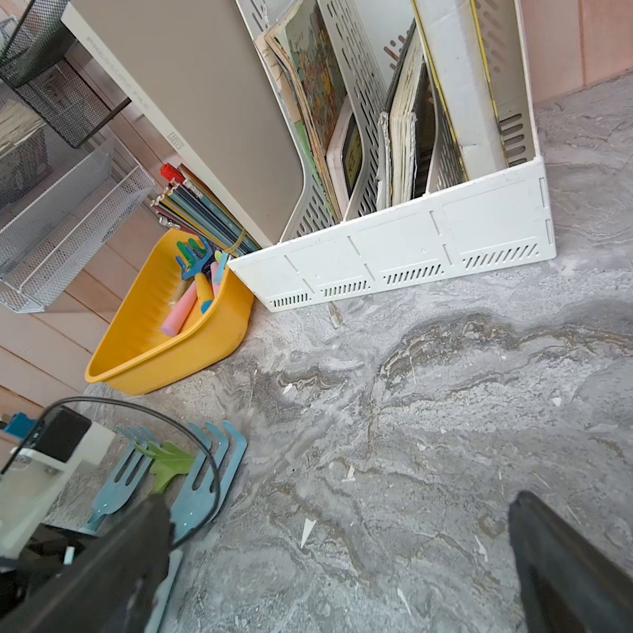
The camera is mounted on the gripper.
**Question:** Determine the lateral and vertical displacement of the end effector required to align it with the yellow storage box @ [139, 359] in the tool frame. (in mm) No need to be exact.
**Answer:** 251 mm left and 153 mm down

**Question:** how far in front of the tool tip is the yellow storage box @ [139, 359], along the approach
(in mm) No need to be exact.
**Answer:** 298 mm

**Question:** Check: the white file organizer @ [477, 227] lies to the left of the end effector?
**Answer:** nope

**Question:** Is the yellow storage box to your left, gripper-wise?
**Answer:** yep

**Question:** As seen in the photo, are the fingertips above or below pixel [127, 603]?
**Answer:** above

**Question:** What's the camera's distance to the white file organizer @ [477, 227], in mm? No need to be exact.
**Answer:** 300 mm

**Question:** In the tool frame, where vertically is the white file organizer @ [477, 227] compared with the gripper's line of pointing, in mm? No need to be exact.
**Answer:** 14 mm up

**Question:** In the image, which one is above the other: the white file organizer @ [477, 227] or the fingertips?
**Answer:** the white file organizer @ [477, 227]

